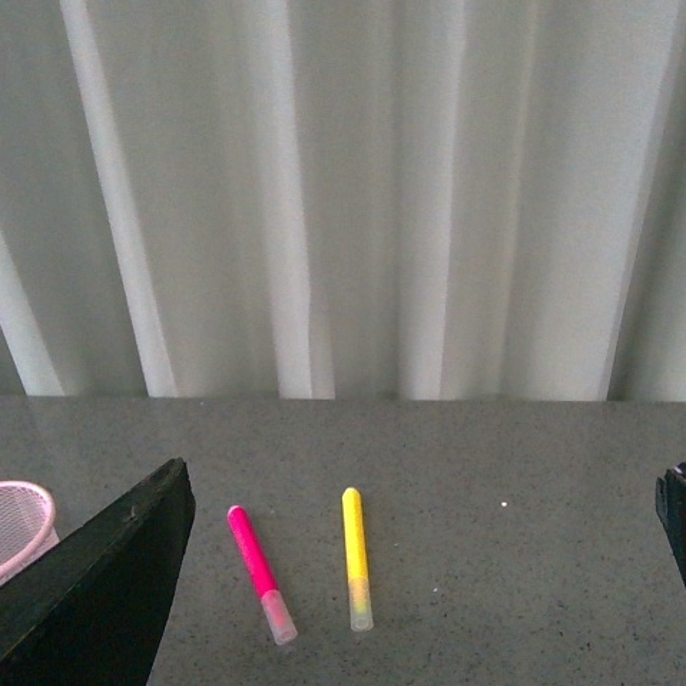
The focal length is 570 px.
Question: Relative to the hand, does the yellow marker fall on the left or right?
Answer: left

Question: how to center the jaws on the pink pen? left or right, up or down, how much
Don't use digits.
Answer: nine centimetres left, then twenty-eight centimetres down

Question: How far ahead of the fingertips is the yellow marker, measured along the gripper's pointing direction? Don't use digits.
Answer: twenty-one centimetres

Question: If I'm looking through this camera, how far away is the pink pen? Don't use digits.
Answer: forty-two centimetres

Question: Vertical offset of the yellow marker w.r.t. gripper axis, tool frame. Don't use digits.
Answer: twenty-eight centimetres down

